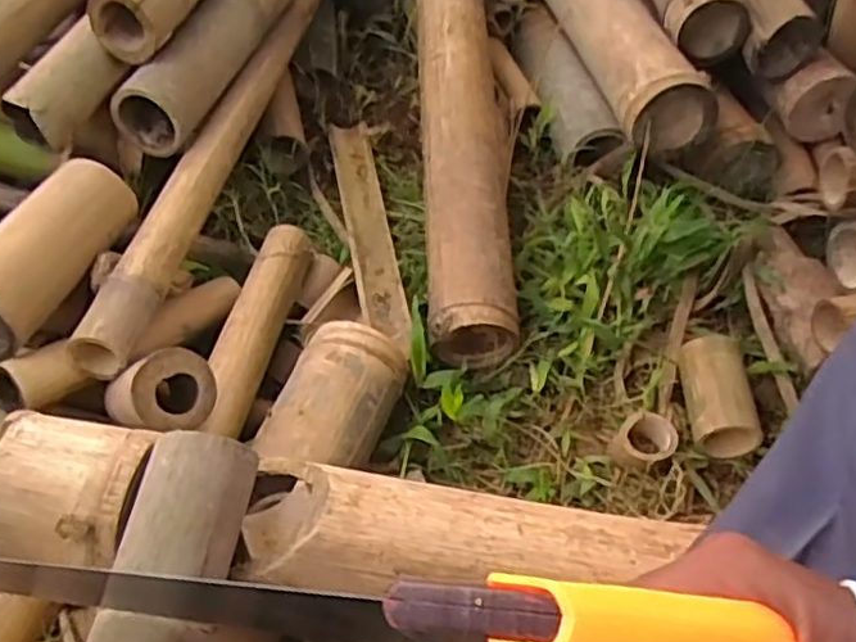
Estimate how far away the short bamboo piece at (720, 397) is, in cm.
69.8
